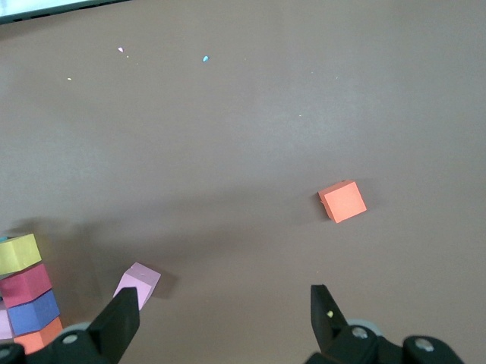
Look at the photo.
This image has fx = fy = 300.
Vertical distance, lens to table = 60.5 centimeters
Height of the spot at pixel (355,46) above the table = 0.0 centimeters
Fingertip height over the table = 44.9 centimeters
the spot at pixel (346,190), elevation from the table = 5.9 centimeters
